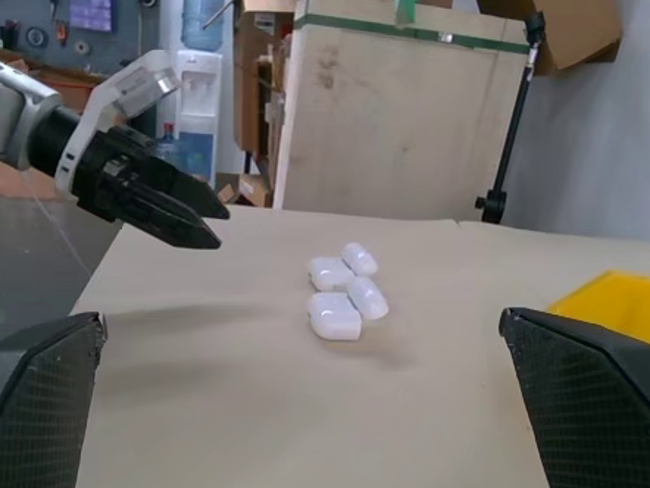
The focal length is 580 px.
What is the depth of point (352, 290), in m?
0.461
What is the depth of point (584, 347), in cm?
7.8
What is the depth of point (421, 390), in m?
0.368
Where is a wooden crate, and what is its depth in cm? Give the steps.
Pixel: (406, 109)
Edges: (285, 96), (508, 128)
Size in the image = √((508 - 285)² + (128 - 96)²) = 225 px
Physical size ≈ 39.3 cm
Depth = focal length · physical size / size in the image = 580 · 39.3 / 225 = 101.3 cm
